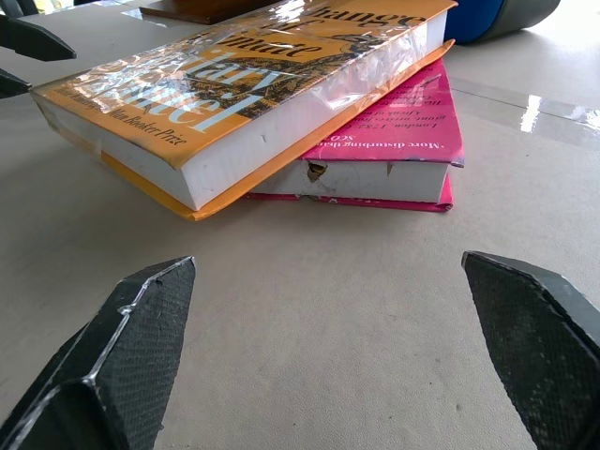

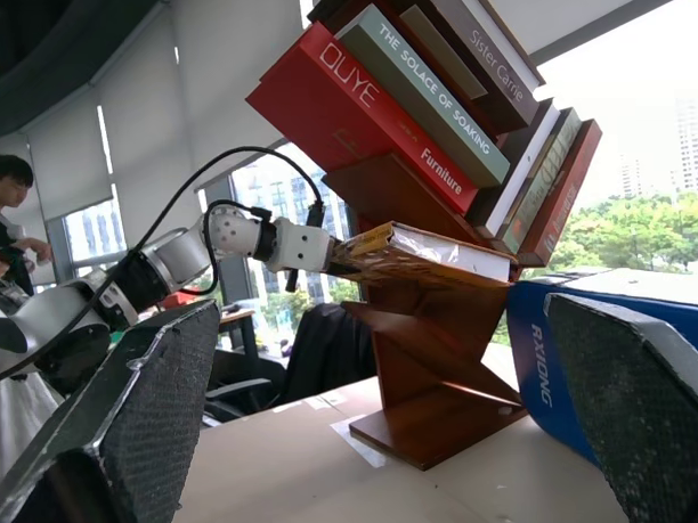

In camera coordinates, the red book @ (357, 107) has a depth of 402 mm.
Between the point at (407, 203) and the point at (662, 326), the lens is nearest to the point at (662, 326).
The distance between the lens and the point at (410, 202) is 474 mm.
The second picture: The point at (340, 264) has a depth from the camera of 486 mm.
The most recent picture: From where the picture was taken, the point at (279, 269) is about 480 mm away.
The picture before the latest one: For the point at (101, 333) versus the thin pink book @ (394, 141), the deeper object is the thin pink book @ (394, 141).
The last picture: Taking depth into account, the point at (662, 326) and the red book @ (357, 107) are 362 mm apart.
